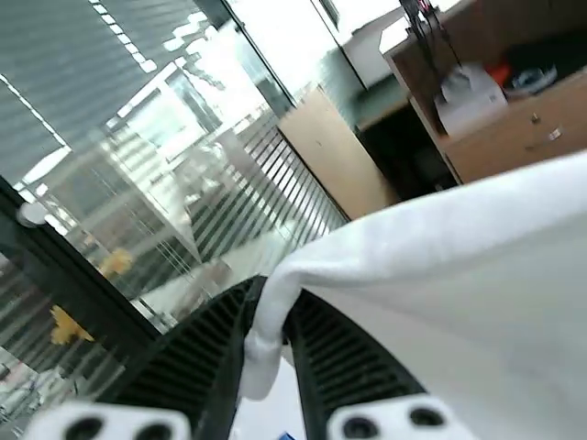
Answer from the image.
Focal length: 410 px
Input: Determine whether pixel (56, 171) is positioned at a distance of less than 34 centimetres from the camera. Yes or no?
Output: no
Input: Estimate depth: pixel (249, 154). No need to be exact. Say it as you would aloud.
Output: one hundred fifteen centimetres
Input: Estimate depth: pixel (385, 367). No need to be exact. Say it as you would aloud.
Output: nine centimetres
